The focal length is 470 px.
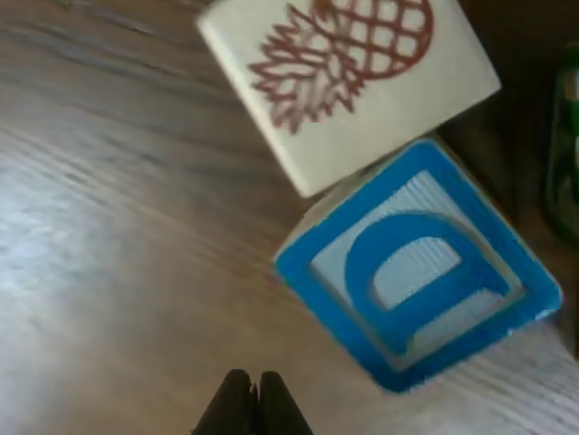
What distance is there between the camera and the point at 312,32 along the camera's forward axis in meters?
0.065

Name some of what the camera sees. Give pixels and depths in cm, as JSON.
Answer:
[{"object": "blue-faced wooden cube", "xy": [416, 264], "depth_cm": 7.1}, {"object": "pale pineapple-marked cube", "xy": [350, 60], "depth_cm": 6.5}]

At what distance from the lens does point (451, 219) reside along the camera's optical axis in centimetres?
6.8

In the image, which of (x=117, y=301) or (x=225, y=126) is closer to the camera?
(x=225, y=126)

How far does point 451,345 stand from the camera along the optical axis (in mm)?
74

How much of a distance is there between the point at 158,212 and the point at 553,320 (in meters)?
0.089

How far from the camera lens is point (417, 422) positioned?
0.369ft

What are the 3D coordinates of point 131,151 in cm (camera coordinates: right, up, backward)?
(-3.8, 1.6, -11.1)

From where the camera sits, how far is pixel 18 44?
4.35 inches

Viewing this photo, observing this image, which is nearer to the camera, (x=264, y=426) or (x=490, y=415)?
(x=264, y=426)

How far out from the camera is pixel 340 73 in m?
0.066

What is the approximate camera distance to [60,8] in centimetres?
10.5

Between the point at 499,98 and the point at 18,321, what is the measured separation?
0.457 ft

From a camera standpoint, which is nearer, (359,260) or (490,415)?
(359,260)

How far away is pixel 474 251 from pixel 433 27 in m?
0.031

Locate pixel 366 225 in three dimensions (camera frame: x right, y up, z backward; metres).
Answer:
(0.011, -0.001, -0.072)

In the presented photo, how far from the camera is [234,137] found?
10.4 cm
